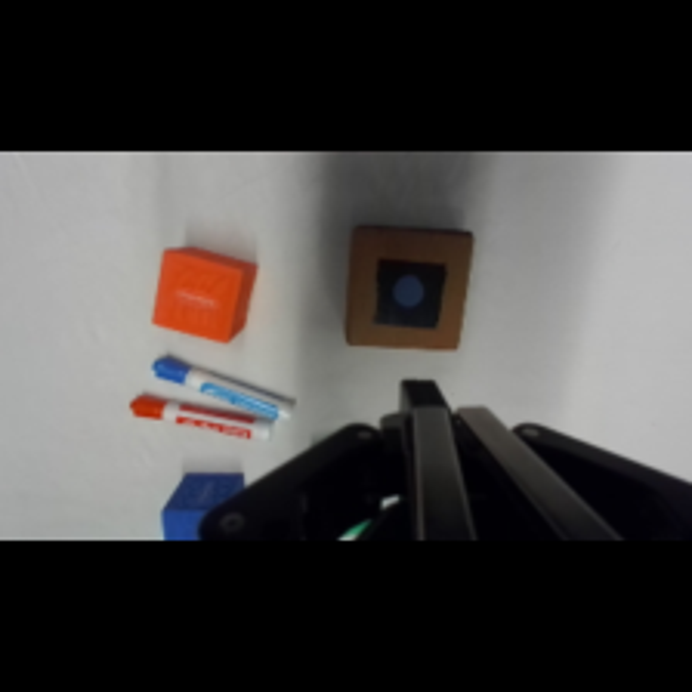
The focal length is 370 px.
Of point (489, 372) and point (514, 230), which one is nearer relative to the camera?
point (514, 230)

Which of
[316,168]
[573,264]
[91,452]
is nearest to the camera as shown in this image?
[316,168]

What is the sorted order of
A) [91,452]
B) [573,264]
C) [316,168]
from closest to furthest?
[316,168]
[573,264]
[91,452]

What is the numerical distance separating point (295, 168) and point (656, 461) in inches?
17.00

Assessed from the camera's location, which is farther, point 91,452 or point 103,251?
point 91,452

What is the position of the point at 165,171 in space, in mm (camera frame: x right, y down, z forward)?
(-141, -140, 290)

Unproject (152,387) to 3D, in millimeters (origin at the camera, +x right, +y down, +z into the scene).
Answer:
(-175, 33, 336)

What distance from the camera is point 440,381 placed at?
339 mm

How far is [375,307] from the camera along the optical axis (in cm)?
28.3

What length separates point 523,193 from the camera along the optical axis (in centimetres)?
29.9

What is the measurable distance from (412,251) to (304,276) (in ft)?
0.305

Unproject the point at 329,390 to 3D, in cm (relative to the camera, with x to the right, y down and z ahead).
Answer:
(-1.7, 3.7, 33.9)

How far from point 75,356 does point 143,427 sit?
0.085m

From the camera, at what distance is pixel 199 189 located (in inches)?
11.56

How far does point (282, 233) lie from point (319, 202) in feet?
0.127

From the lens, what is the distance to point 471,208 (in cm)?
30.1

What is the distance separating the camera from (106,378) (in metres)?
0.332

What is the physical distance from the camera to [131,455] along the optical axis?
1.158 ft

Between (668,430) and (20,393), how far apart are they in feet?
1.975

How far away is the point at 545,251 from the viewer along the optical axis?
311mm

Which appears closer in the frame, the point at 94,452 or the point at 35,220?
the point at 35,220

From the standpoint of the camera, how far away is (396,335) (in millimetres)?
289

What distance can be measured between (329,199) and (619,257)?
0.812 feet
